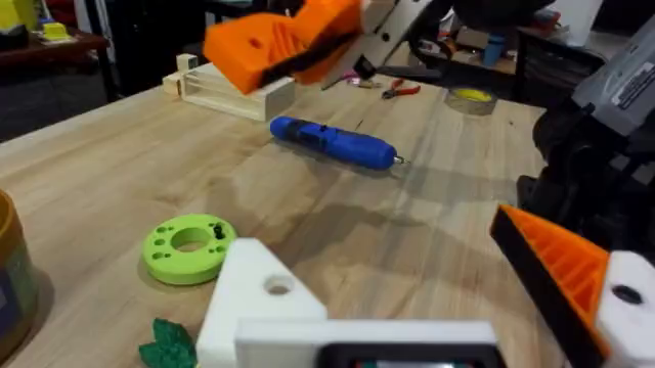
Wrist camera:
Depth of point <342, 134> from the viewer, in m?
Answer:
about 0.557 metres
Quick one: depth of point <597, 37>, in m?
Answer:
about 2.032 metres
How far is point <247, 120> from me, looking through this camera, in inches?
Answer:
about 26.2 inches
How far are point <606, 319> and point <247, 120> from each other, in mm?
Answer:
about 611 millimetres
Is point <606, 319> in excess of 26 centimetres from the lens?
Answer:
nope
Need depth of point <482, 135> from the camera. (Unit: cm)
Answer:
about 70.1 centimetres
